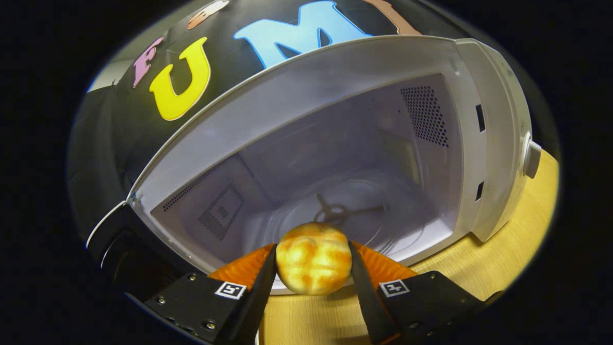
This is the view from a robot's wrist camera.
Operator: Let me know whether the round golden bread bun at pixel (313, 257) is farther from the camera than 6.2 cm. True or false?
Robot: True.
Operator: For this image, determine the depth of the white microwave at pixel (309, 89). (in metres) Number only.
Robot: 0.073
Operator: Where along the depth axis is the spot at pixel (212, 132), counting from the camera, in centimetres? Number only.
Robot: 8.1
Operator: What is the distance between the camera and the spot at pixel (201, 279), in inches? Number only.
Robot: 2.4
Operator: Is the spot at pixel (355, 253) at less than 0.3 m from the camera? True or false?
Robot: True.
